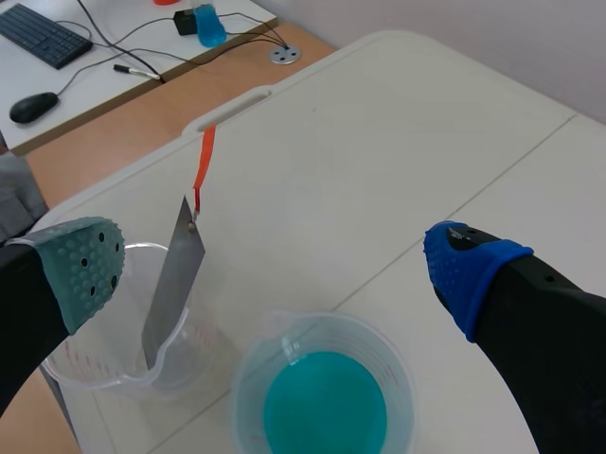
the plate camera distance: 224 mm
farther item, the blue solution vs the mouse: The mouse
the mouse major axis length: 102 mm
